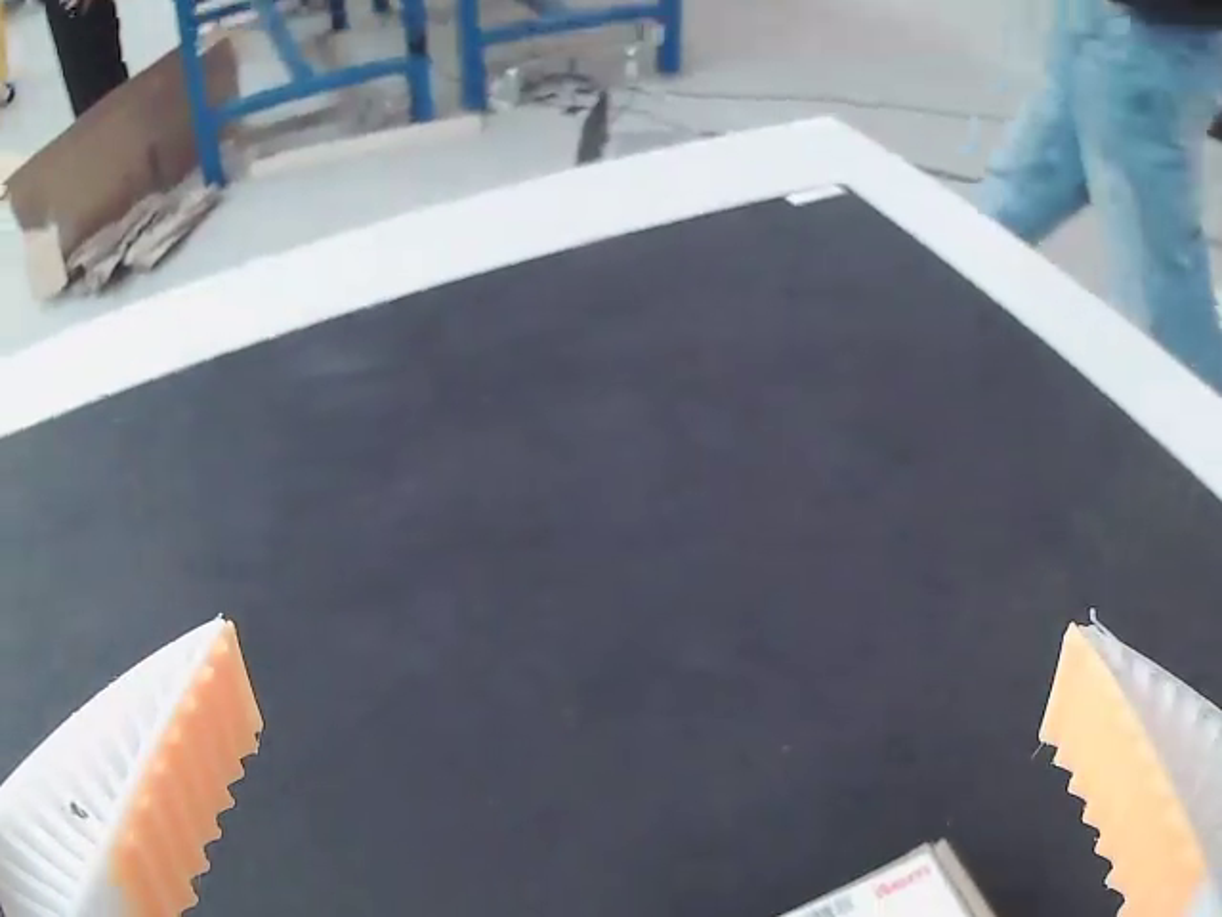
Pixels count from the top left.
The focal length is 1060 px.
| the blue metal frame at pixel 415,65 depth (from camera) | 299.2 centimeters. |
